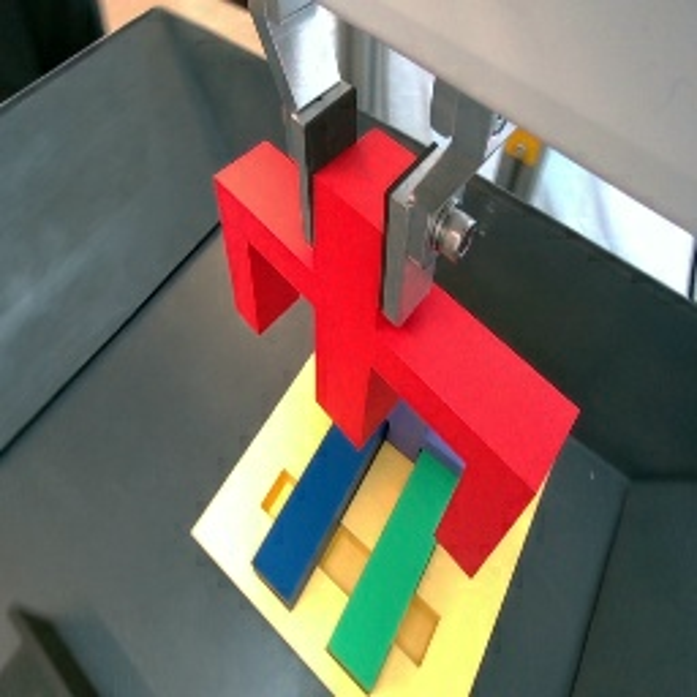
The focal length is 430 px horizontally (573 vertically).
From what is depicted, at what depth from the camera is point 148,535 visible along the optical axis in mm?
406

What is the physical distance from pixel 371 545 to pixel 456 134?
0.967 feet

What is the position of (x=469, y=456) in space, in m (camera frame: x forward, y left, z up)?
(0.142, -0.043, -0.027)

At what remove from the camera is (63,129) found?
47.9cm

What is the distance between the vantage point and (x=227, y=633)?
371 mm

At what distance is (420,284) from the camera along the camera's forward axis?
5.30 inches

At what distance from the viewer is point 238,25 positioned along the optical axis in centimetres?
62.6

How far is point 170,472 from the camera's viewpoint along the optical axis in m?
0.433

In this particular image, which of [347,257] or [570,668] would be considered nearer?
[347,257]

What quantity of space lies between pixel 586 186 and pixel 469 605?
0.326 meters

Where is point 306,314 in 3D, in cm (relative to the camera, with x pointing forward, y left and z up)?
(51.6, 4.2, 3.1)

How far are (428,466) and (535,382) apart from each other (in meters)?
0.217

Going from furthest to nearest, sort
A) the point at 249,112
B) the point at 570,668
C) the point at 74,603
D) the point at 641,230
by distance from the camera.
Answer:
the point at 249,112 > the point at 641,230 > the point at 74,603 > the point at 570,668

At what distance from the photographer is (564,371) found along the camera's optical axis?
416mm

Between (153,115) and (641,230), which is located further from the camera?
(153,115)

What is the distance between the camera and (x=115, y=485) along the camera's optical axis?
0.427 m

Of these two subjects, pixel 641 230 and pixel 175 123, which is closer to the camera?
pixel 641 230

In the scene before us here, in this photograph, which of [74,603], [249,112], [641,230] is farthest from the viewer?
[249,112]

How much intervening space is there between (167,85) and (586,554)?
62.4cm

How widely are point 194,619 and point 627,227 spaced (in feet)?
1.621

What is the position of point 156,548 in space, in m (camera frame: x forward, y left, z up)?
(0.401, 0.175, -0.143)

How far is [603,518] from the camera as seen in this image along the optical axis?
41.0 centimetres

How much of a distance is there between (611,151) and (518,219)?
0.345 metres
